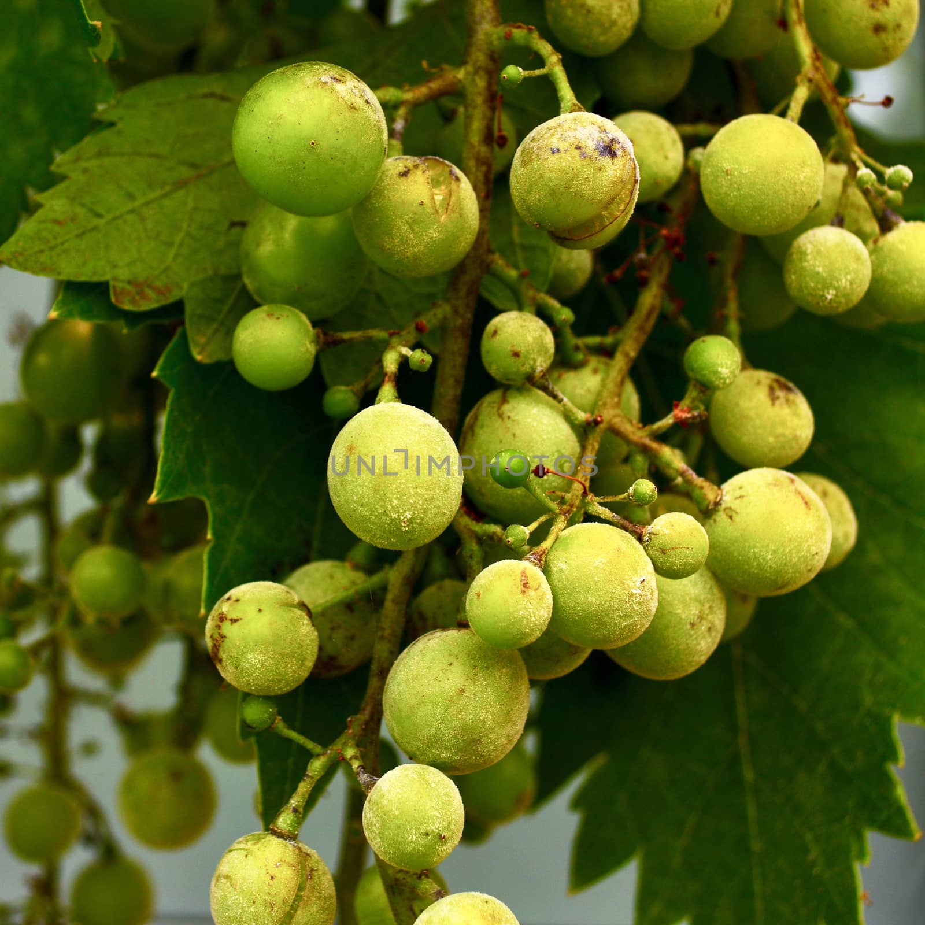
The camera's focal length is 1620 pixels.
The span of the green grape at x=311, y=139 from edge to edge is 0.6 inches.
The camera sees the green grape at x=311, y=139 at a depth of 6.5 inches.
